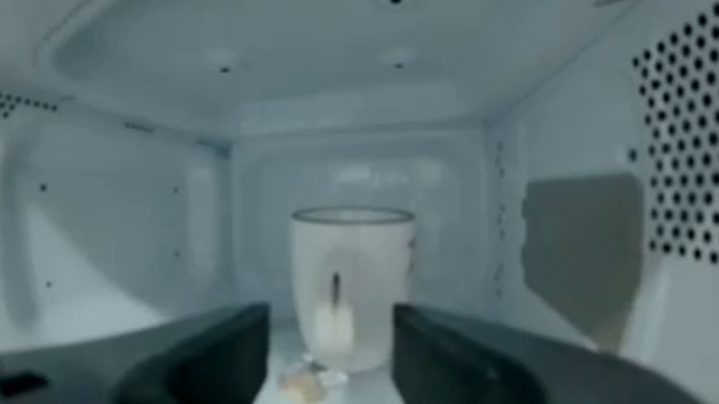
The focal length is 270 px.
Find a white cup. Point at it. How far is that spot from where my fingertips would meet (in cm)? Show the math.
Where the fingertips would meet: at (306, 305), depth ≈ 10.7 cm
White cup: at (349, 254), depth ≈ 12.8 cm
Forward = object depth - fingertip depth = 12.8 - 10.7 = 2.1 cm
Right of the fingertips ≈ 2.0 cm
Down from the fingertips ≈ -1.7 cm
Total distance = sqrt(forward^2 + right^2 + down^2) = sqrt(2.1^2 + 2.0^2 + (-1.7)^2) = 3.4 cm
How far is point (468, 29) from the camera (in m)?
0.111
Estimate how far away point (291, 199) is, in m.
0.292
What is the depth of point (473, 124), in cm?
22.6
